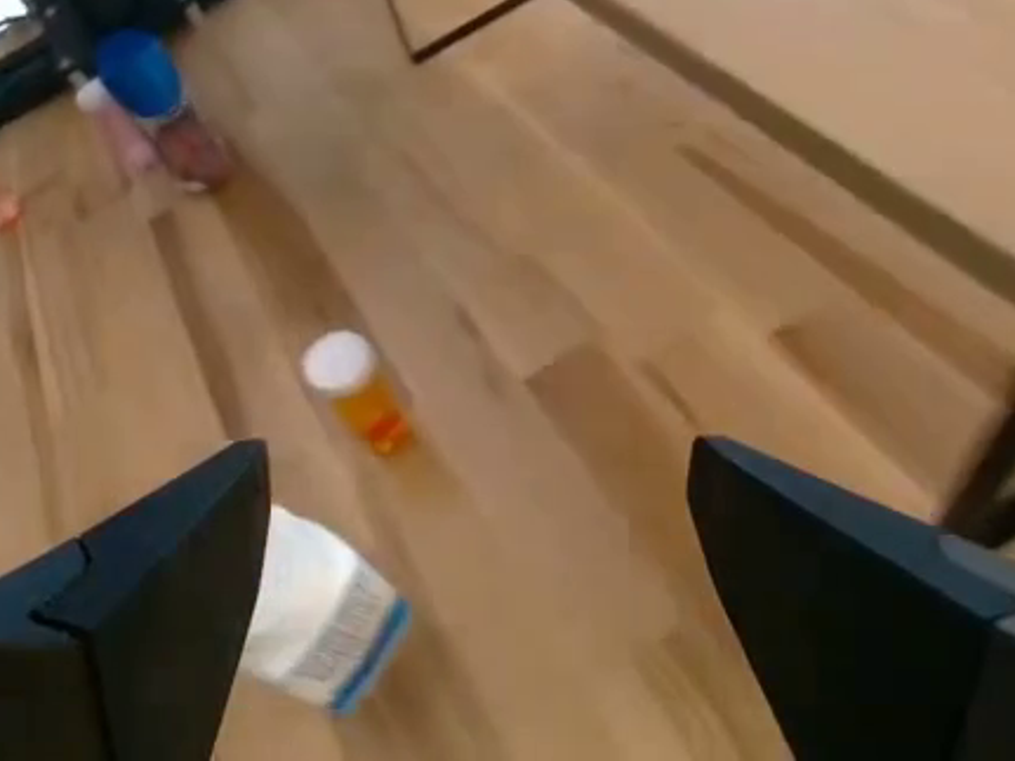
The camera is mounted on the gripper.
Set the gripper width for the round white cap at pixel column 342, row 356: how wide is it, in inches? About 1.2in across.
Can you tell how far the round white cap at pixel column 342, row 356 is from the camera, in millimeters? That's 297mm.
